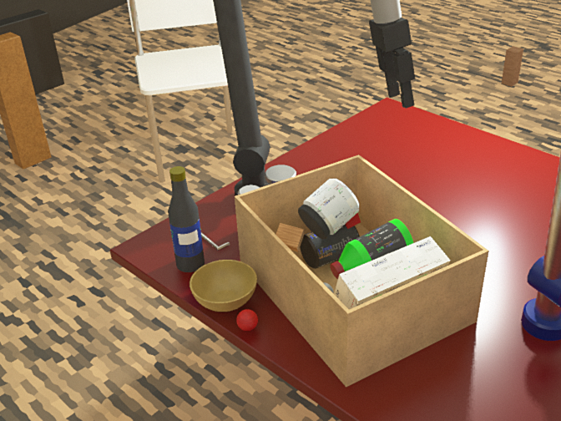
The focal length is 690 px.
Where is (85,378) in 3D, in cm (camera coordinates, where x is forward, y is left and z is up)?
(223.1, 61.8, -53.4)

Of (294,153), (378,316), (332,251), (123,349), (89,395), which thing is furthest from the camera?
(123,349)

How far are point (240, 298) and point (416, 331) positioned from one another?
1.090 ft

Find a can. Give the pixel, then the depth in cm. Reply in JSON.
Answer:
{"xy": [327, 247], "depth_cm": 141.2}

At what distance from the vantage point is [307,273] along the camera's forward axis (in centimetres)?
118.2

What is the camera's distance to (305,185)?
4.772 ft

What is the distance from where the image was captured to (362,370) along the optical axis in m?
1.19

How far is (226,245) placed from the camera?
1526 millimetres

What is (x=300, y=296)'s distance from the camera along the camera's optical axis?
1.24 m

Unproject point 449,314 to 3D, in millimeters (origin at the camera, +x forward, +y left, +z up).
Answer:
(1242, -305, -188)

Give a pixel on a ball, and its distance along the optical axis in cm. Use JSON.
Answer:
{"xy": [247, 320], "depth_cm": 128.6}

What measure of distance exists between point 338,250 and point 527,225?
1.496 ft

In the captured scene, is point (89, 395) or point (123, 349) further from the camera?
point (123, 349)

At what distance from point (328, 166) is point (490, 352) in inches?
19.60

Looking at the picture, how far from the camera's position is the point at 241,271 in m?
1.40

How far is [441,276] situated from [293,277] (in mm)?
260

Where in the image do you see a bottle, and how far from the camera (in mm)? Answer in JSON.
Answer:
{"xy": [372, 246], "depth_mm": 1230}

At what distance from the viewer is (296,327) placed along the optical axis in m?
1.31

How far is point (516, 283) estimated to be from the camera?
4.553 ft

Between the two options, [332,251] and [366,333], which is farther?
[332,251]
